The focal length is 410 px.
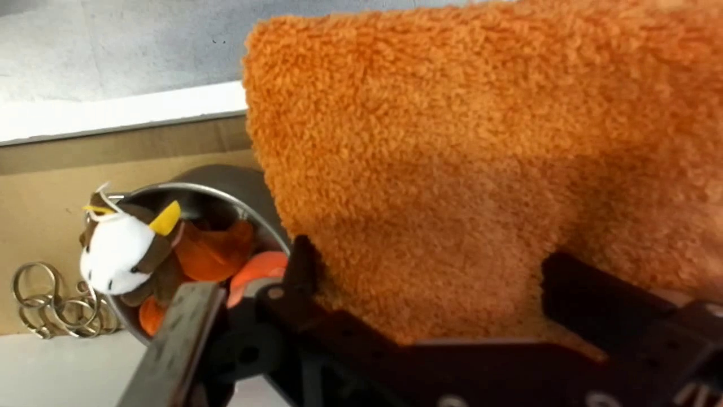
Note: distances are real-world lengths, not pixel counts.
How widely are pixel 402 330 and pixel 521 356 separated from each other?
2.72 inches

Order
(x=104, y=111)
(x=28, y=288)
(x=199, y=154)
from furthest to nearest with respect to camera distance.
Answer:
(x=28, y=288) → (x=199, y=154) → (x=104, y=111)

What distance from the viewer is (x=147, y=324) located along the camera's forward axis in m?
0.235

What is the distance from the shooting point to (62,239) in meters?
0.307

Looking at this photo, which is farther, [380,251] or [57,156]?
[57,156]

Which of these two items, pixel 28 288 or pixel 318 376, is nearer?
pixel 318 376

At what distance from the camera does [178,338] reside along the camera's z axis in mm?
93

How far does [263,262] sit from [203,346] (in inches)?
6.52

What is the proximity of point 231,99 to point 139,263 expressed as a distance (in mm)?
94

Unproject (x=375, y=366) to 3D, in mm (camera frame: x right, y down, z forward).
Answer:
(3, 32, 83)

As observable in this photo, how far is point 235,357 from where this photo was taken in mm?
103

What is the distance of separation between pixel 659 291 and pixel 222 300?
0.138 metres

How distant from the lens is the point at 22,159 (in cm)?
29.0

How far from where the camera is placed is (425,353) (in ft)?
0.285

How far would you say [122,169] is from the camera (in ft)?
0.920

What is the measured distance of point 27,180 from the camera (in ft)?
0.967

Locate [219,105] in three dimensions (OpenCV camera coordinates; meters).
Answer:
(-0.065, -0.045, 0.192)
